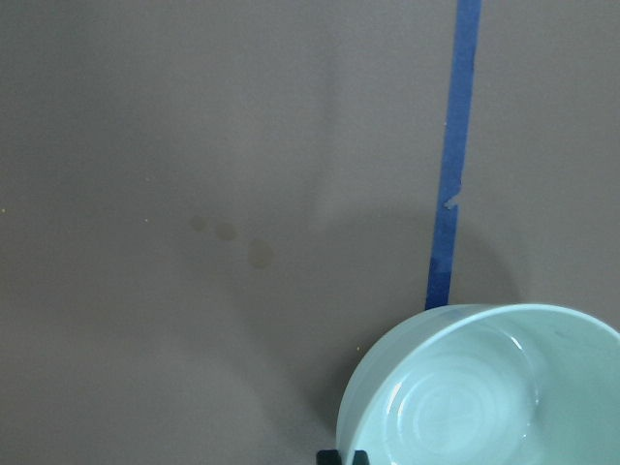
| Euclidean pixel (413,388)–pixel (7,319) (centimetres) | 16.9 |
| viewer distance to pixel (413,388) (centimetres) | 19.7 |
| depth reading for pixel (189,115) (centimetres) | 17.3 |
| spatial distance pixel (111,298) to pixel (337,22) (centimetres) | 14.0 |
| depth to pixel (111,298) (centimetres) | 18.0 |
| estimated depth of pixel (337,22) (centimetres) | 17.3 |
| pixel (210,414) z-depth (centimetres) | 19.3 |
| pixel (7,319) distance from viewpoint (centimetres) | 17.7 |
